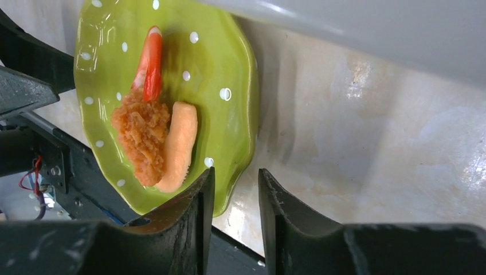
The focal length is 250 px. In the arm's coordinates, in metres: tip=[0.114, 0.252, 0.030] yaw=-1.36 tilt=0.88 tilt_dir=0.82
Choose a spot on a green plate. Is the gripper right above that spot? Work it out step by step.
Green plate: at (208, 59)
Where the gripper would land: (239, 171)
Offset right in the image ≈ -0.027 m
Offset up in the image ≈ 0.068 m
Image right, in the arm's axes = (cos(yaw), sin(yaw)) = (cos(-1.36), sin(-1.36)) = (0.209, -0.978)
Image up, in the arm's axes = (-sin(yaw), cos(yaw)) = (0.978, 0.209)
Move = offset right × image right + offset up × image up = -0.027 × (0.209, -0.978) + 0.068 × (0.978, 0.209) = (0.061, 0.041) m
Target = tip + move = (0.114, 0.252) + (0.061, 0.041) = (0.175, 0.293) m
Length of the move = √(0.061² + 0.041²) = 0.073 m
Lined up (within 0.02 m)? 0.073 ≥ 0.02, so no
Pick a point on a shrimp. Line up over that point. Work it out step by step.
Shrimp: at (157, 150)
Where the gripper would land: (239, 171)
Offset right in the image ≈ -0.061 m
Offset up in the image ≈ 0.008 m
Image right, in the arm's axes = (cos(yaw), sin(yaw)) = (cos(-1.36), sin(-1.36)) = (0.209, -0.978)
Image up, in the arm's axes = (-sin(yaw), cos(yaw)) = (0.978, 0.209)
Move = offset right × image right + offset up × image up = -0.061 × (0.209, -0.978) + 0.008 × (0.978, 0.209) = (-0.005, 0.061) m
Target = tip + move = (0.114, 0.252) + (-0.005, 0.061) = (0.109, 0.313) m
Length of the move = √((-0.005)² + 0.061²) = 0.061 m
Lined up before moving (within 0.02 m)? 0.061 ≥ 0.02, so no
